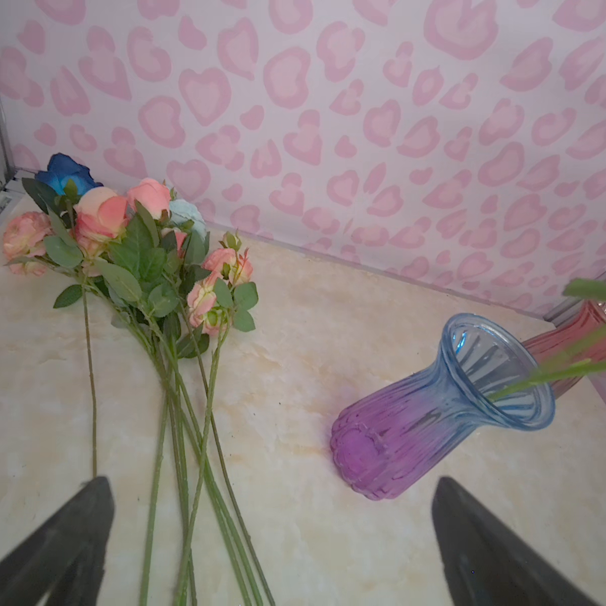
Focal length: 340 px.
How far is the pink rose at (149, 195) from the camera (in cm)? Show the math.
Actual size ~ 4.7 cm
Edge pixels: (135, 186), (168, 207)
Size in pixels = sqrt((168 - 135)**2 + (207 - 186)**2) = 39 px
Depth = focal length * actual size / size in pixels = 340 * 4.7 / 39 = 41.0 cm
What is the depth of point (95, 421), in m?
0.353
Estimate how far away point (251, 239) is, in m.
0.622
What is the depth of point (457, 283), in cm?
76.4
